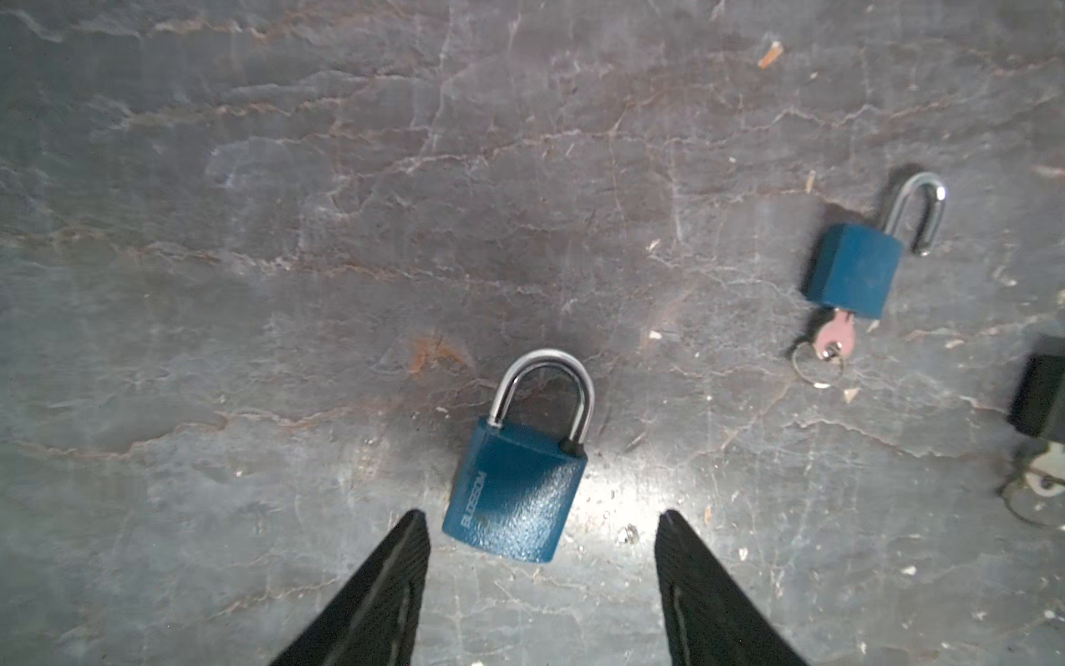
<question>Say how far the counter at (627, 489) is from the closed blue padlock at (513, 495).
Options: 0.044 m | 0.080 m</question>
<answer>0.044 m</answer>
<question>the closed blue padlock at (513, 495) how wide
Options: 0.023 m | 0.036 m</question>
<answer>0.036 m</answer>
